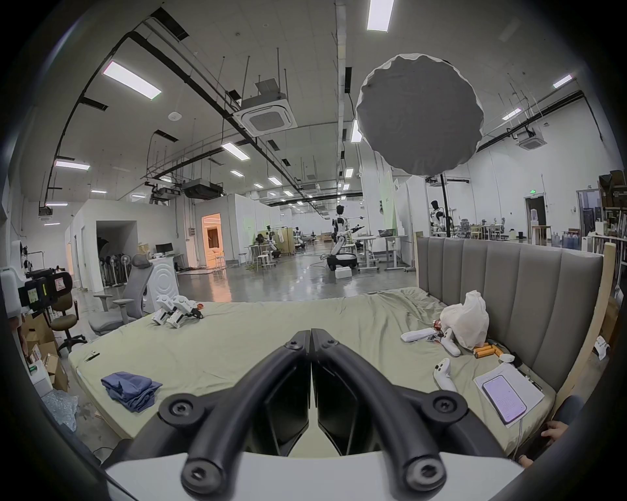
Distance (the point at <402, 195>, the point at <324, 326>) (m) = 3.64
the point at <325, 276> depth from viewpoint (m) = 3.95
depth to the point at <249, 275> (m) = 4.96
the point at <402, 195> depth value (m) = 3.57
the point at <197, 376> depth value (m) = 0.47
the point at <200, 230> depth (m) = 6.68
